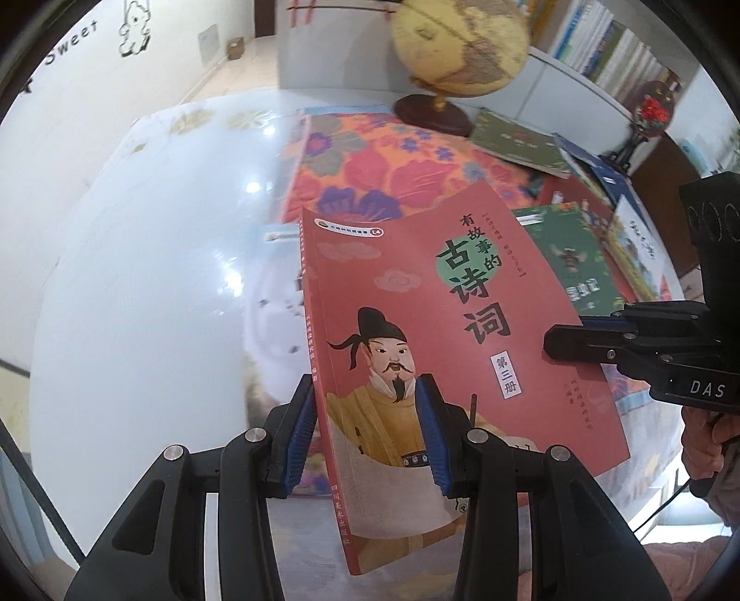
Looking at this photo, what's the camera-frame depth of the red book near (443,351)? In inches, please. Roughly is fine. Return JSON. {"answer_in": 6}
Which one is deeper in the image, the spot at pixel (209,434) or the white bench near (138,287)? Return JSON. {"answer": "white bench near (138,287)"}
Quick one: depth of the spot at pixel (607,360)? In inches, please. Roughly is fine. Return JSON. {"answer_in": 4}
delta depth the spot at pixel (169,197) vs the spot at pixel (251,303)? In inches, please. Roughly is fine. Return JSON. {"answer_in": 2}
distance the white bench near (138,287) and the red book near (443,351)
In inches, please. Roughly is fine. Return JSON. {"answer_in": 11}
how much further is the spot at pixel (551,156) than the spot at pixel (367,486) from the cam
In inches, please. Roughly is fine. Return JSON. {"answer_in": 10}
